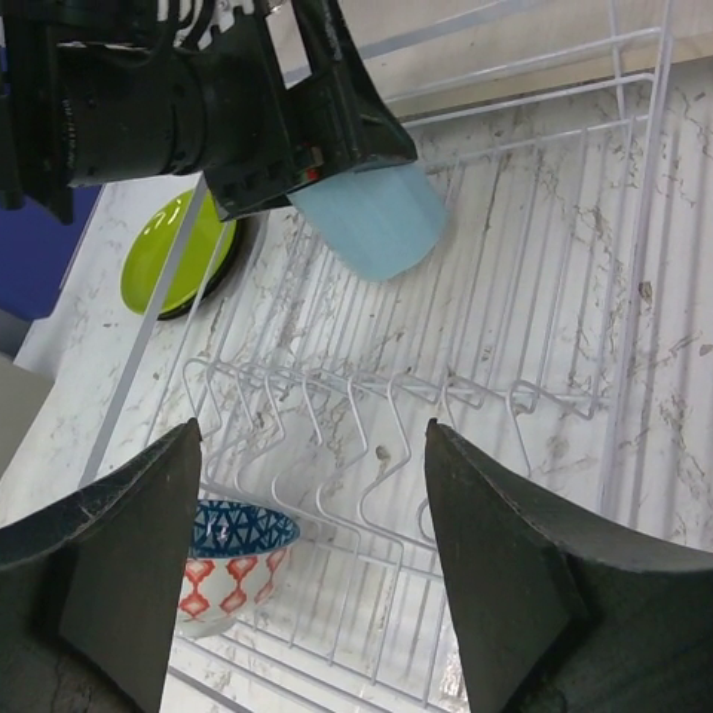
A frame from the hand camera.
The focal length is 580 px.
Along the camera's axes, how far is it from the light blue cup at (383, 216) to the dish rack at (314, 372) in each of left/right, up/down and forward/back? Give it in m.
left by 0.045; down by 0.100; forward by 0.084

When the patterned bowl at (230, 585) is moved to the light blue cup, does it go right or left in the photo?
right

Camera-relative depth: does the patterned bowl at (230, 585) move closer or farther to get to the dish rack at (314, 372)?
farther

Which direction on screen, down or up, brings the patterned bowl at (230, 585) to the light blue cup?
up

